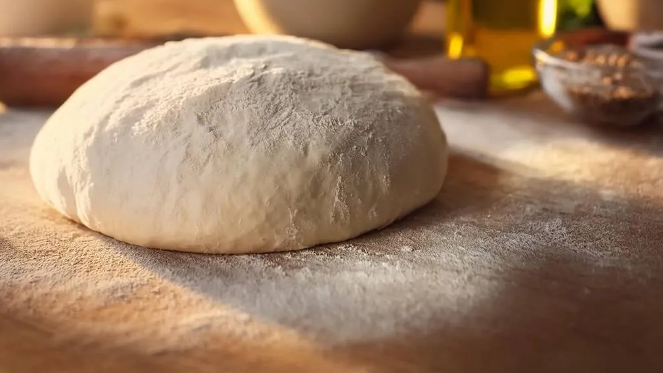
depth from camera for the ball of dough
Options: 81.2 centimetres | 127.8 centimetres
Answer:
81.2 centimetres
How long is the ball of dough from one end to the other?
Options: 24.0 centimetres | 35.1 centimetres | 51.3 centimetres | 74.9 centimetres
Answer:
24.0 centimetres
